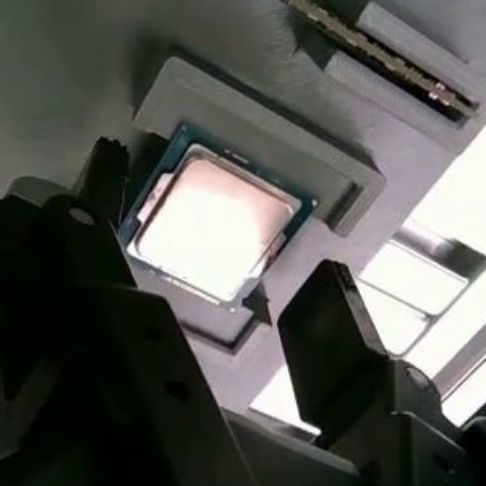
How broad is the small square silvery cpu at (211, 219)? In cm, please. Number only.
3.6
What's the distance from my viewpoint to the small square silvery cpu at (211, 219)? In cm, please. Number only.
15.0
